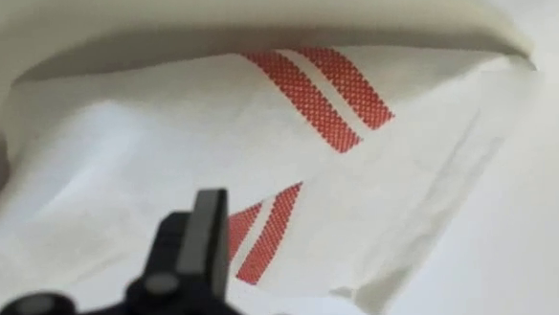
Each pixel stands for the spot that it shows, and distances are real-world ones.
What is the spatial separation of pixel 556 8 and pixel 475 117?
0.166ft

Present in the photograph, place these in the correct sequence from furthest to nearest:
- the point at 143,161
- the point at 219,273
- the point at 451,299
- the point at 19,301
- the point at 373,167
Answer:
the point at 451,299 > the point at 373,167 > the point at 143,161 > the point at 219,273 > the point at 19,301

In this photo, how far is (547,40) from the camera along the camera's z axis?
10.25 inches

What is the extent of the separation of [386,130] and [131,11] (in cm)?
10.5

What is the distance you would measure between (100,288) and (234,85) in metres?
0.145

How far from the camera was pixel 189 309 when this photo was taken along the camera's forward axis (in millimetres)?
112

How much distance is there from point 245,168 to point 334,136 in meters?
0.034

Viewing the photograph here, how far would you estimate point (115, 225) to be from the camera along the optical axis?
11.66 inches

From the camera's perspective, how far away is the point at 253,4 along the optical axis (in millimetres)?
248

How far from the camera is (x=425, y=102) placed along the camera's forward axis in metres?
0.263

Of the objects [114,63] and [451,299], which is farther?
[451,299]

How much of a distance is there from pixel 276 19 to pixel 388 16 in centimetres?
4.1

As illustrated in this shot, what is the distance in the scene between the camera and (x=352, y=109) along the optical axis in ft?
0.800

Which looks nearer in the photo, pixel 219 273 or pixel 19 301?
pixel 19 301

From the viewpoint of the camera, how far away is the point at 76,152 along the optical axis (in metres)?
0.238

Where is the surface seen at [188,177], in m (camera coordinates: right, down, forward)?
(-0.033, 0.007, 0.256)

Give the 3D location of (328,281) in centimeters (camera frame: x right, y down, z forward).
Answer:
(2.4, 6.0, 33.8)

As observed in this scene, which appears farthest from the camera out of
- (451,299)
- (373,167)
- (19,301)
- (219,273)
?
(451,299)

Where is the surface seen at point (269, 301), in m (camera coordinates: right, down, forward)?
(-0.005, 0.070, 0.346)

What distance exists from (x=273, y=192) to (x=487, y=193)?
9.9 centimetres

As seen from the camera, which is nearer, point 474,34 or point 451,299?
point 474,34

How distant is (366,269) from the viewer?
13.13 inches

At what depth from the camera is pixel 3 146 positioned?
279mm
